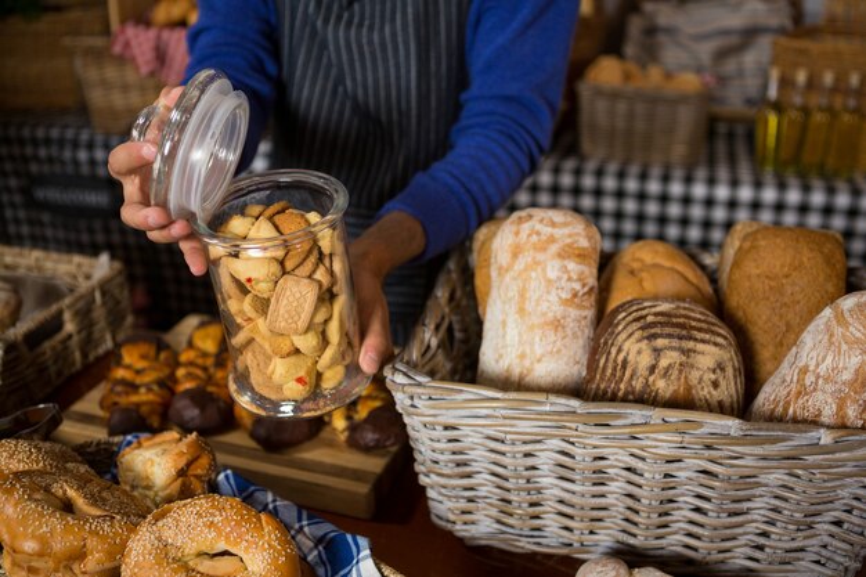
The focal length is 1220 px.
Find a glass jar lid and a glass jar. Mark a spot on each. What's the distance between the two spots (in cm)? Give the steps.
Glass jar lid: at (195, 145), depth ≈ 112.3 cm
Glass jar: at (263, 253), depth ≈ 116.6 cm
Gap across the image ≈ 11.4 cm
Depth gap = 116.6 - 112.3 = 4.3 cm
Total distance = √(gap across the image² + depth gap²) = √(11.4² + 4.3²) = 12.2 cm
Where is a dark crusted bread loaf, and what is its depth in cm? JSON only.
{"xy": [779, 292], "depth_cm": 136.1}
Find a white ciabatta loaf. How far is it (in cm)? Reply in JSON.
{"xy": [540, 302], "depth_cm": 134.7}
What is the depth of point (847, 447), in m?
1.141
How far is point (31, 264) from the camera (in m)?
1.835
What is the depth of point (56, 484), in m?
1.182
